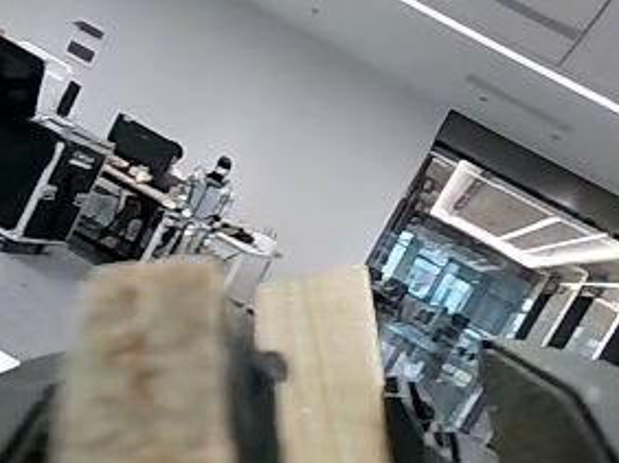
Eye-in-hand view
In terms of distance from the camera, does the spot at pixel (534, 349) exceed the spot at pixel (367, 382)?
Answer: no
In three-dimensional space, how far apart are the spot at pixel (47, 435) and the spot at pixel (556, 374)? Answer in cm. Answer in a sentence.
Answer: It's about 5.4 cm.
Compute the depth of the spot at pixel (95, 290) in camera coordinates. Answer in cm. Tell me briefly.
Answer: Roughly 7.5 cm from the viewpoint.
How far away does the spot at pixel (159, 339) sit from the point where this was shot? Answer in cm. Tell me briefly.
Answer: About 7.0 cm from the camera.
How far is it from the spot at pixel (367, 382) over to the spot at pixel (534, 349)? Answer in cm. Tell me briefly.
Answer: About 5.7 cm, straight-line.
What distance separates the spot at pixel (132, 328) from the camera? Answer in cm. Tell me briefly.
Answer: About 7.1 cm.
